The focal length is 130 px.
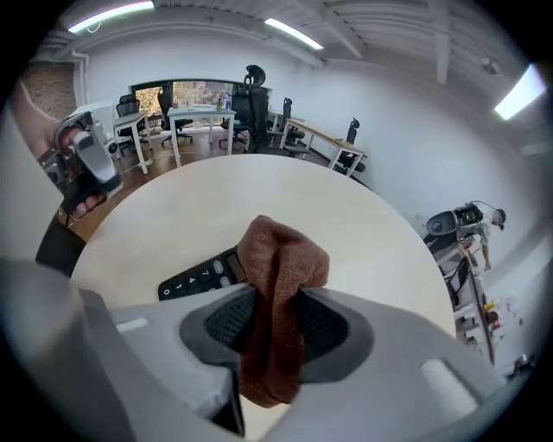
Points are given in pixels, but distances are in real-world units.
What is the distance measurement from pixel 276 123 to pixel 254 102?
244.5 centimetres

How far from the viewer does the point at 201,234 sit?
0.612 feet

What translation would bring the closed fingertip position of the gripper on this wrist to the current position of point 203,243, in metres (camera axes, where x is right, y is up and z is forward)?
(-0.104, 0.018, 0.071)

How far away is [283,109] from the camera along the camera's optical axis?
2351mm

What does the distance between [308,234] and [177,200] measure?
0.27m

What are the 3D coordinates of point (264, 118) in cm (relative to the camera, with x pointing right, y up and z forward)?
(-9.5, 76.8, 83.2)

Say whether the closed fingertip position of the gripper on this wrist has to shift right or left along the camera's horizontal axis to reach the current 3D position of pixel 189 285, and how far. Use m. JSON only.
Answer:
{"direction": "left", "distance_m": 0.088}

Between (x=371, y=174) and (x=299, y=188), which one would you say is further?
(x=371, y=174)

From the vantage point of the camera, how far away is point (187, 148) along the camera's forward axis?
6.404 ft

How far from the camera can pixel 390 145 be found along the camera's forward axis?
183.4 centimetres

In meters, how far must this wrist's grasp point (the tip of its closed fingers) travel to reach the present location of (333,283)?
0.14

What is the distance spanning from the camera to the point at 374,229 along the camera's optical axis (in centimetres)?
31.6

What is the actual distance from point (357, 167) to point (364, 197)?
7.539ft

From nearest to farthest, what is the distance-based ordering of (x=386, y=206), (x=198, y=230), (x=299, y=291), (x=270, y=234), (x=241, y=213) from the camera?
(x=299, y=291), (x=270, y=234), (x=198, y=230), (x=241, y=213), (x=386, y=206)

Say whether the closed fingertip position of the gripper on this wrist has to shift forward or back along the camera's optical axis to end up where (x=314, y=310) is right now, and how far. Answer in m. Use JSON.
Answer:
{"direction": "back", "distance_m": 0.033}

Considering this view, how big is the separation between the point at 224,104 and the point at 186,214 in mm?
1848

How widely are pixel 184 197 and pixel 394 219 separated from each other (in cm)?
66.3

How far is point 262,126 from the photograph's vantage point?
0.87 metres

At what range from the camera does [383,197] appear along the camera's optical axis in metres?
2.24

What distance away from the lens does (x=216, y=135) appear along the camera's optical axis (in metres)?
2.65

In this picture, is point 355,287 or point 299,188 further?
point 299,188

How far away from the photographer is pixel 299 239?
10.1 centimetres

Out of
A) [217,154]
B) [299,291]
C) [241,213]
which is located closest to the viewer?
[299,291]

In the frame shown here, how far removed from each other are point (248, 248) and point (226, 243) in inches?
4.09

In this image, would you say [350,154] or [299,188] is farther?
[350,154]

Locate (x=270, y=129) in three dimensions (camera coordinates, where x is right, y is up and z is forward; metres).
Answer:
(-0.200, 2.462, 3.079)

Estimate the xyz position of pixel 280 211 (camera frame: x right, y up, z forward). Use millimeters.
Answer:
(6, 19, 266)
